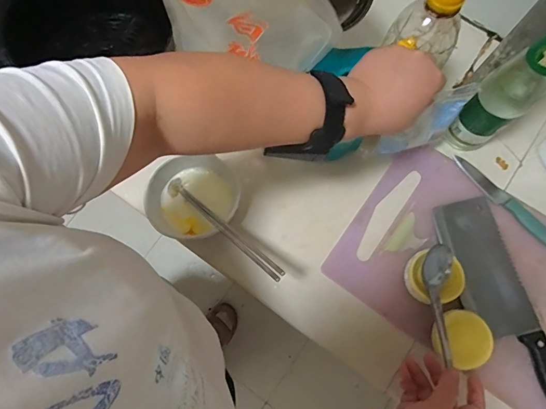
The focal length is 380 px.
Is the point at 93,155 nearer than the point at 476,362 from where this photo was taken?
Yes

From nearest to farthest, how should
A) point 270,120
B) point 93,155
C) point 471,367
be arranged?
1. point 93,155
2. point 270,120
3. point 471,367

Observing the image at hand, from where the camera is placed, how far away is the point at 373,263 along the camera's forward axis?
53.5 centimetres

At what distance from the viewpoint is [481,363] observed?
47.9 centimetres

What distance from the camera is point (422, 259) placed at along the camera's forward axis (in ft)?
1.64

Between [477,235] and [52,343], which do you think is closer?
[52,343]

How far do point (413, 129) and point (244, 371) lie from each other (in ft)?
3.38

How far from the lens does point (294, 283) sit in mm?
536

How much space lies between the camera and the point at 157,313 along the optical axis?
0.25m

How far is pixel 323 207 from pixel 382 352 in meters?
0.21

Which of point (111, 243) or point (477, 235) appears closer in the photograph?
point (111, 243)

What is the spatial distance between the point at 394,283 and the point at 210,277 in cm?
86.7

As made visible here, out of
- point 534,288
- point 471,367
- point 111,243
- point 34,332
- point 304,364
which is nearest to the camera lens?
point 34,332

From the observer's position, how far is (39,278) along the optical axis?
18.2cm

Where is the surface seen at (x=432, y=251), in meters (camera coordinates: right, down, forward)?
(0.203, 0.061, 0.496)

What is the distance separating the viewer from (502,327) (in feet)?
1.67

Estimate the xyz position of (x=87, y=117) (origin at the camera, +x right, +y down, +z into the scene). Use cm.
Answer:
(-10.6, -5.0, 21.3)

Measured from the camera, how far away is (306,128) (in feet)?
1.07

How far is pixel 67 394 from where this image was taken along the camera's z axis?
172mm

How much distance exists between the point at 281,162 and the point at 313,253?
14.5cm

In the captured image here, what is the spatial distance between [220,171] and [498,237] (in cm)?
39.7

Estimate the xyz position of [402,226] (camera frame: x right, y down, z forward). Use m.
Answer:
(0.179, 0.031, 0.539)

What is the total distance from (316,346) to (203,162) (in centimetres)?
89.5
